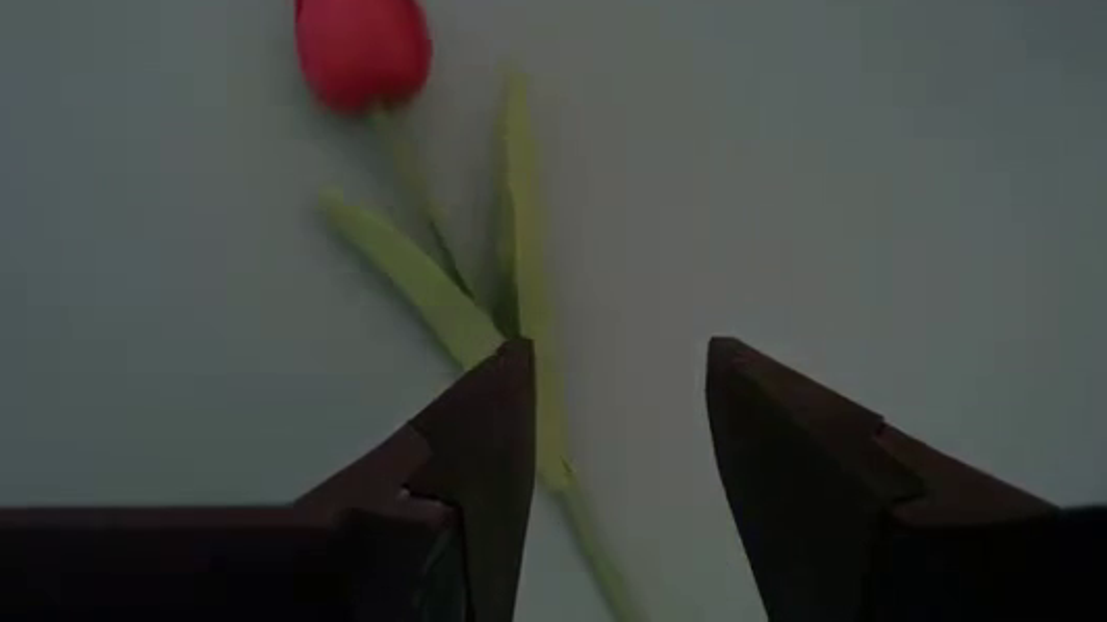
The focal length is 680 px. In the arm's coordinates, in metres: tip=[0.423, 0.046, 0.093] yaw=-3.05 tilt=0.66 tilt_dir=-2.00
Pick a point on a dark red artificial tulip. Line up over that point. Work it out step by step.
Dark red artificial tulip: at (361, 17)
Spot straight below the gripper: (488, 382)
Error right in the picture ≈ -0.042 m
Error up in the picture ≈ 0.088 m
Picture right, in the arm's axes = (cos(yaw), sin(yaw)) = (cos(-3.05), sin(-3.05)) = (-0.996, -0.091)
Picture up, in the arm's axes = (-sin(yaw), cos(yaw)) = (0.091, -0.996)
Move = error right × picture right + error up × picture up = -0.042 × (-0.996, -0.091) + 0.088 × (0.091, -0.996) = (0.050, -0.084) m
New position = tip + move = (0.423, 0.046) + (0.050, -0.084) = (0.473, -0.038) m
Length of the move = √(0.050² + (-0.084)²) = 0.098 m
Already lined up (within 0.02 m)? 0.098 ≥ 0.02, so no
